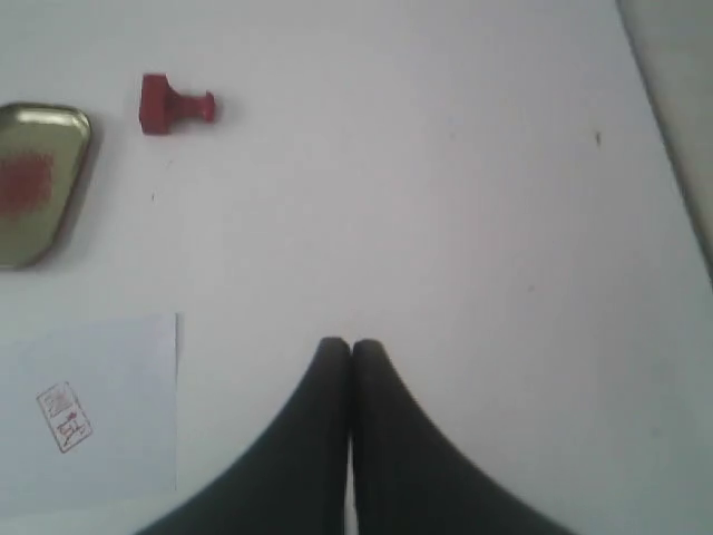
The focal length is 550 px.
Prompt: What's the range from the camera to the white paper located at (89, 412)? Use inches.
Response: Roughly 13.9 in.

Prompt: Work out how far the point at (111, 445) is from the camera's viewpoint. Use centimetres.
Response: Roughly 34.3 cm.

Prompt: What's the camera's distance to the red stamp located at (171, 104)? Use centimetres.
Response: Roughly 44.8 cm.

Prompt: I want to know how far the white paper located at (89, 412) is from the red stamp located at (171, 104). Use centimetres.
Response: Roughly 24.1 cm.

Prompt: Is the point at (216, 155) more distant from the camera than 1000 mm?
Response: Nope.

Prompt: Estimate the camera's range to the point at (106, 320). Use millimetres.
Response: Roughly 381 mm.

